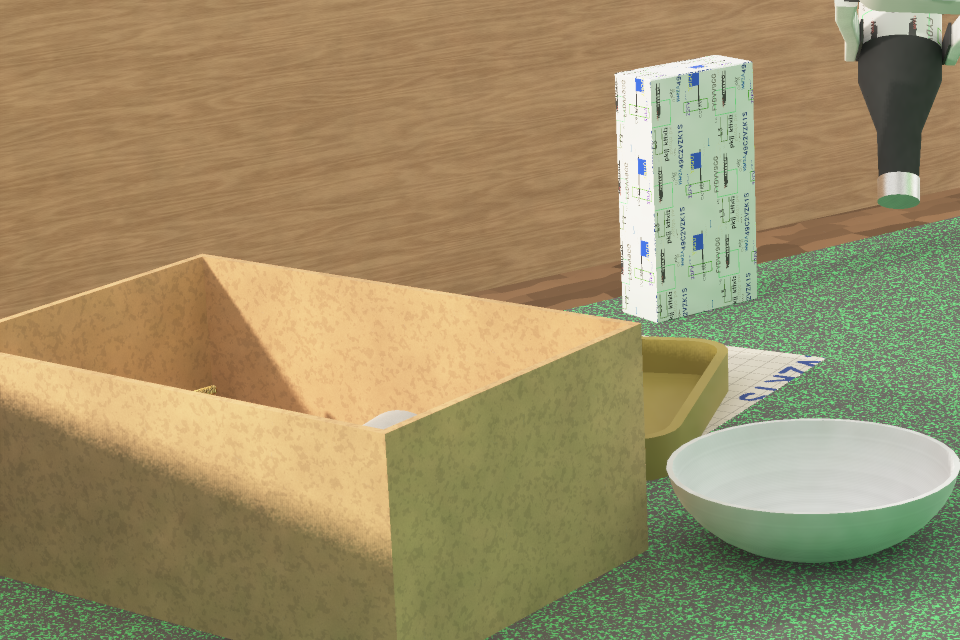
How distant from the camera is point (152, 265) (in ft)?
14.902

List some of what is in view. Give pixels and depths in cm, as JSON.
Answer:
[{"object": "box", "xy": [686, 187], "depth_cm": 173.6}]

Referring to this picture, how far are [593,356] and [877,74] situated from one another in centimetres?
67.1

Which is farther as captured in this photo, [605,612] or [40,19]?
[40,19]

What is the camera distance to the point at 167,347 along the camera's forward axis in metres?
1.473

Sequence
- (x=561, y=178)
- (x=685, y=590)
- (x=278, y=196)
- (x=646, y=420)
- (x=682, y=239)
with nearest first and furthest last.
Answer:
(x=685, y=590), (x=646, y=420), (x=682, y=239), (x=278, y=196), (x=561, y=178)

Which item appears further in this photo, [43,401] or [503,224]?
[503,224]

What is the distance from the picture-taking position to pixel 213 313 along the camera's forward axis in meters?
1.492

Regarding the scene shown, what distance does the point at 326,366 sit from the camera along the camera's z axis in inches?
56.98

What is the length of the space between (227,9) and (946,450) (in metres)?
3.299

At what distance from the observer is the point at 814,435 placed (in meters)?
1.404

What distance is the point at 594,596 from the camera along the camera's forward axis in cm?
128.8

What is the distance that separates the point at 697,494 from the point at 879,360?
375 millimetres

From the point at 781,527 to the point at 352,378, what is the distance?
27.8cm

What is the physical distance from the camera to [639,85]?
5.616 feet

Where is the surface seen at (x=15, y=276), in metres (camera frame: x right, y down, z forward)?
(-0.775, -0.073, 4.406)

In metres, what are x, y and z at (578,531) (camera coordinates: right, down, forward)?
(0.048, 0.104, 1.293)

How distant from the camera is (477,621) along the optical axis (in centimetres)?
123.6
